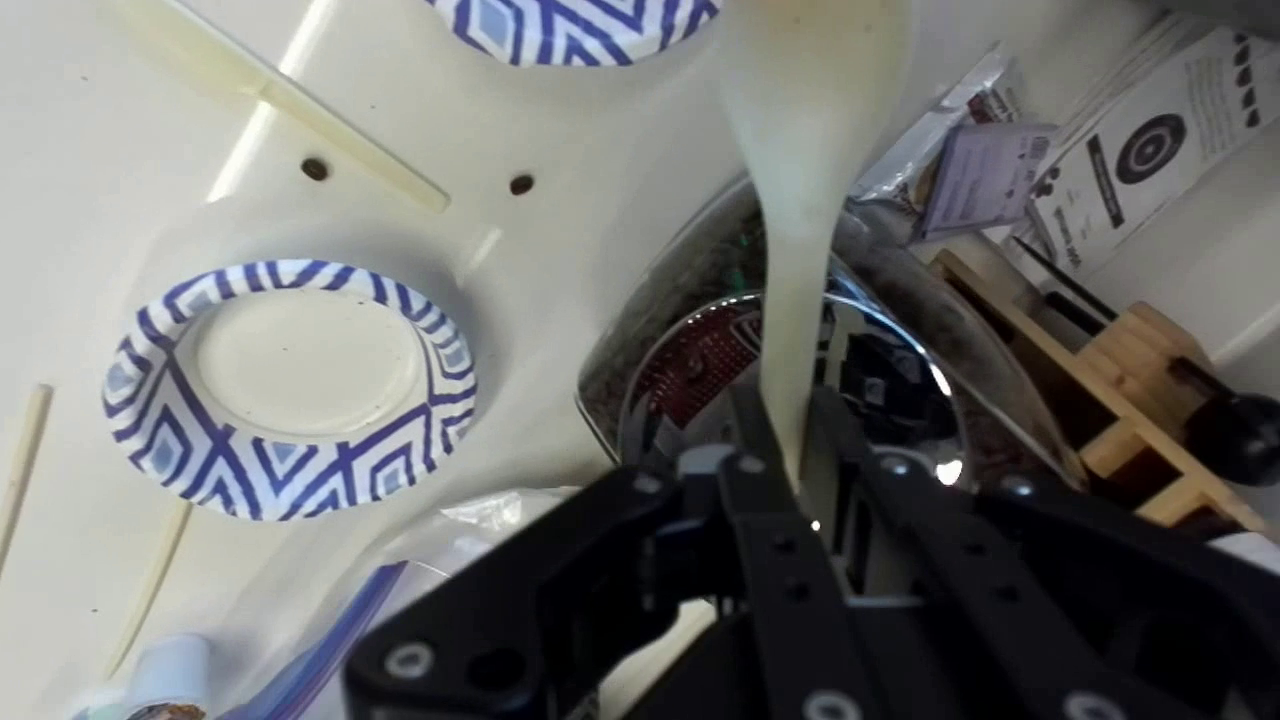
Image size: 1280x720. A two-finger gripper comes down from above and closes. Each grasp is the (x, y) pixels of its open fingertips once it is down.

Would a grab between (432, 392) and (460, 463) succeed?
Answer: No

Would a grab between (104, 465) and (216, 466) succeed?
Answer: No

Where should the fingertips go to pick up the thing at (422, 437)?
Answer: [[85, 362], [209, 364]]

